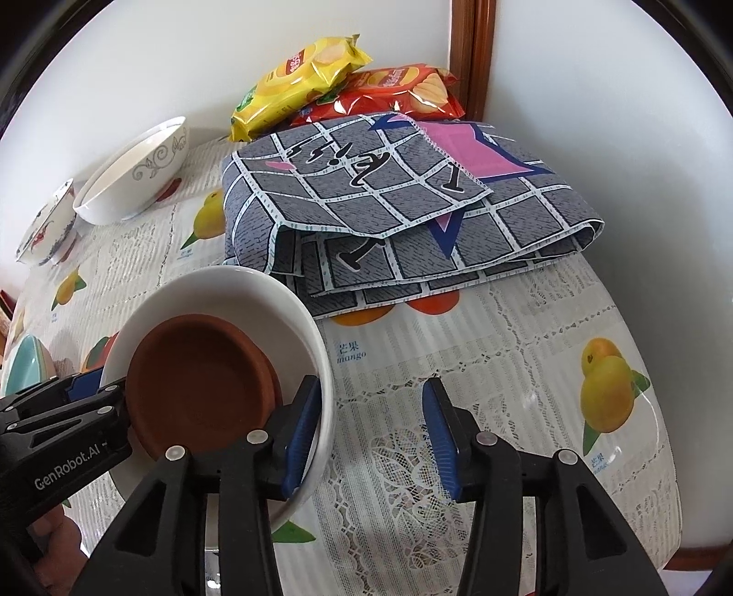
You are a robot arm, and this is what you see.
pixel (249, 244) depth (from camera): 128 mm
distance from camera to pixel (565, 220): 146 mm
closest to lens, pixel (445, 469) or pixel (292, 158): pixel (445, 469)
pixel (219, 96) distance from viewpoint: 292 mm
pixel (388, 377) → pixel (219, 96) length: 468 mm
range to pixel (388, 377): 149 mm
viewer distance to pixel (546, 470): 61 mm
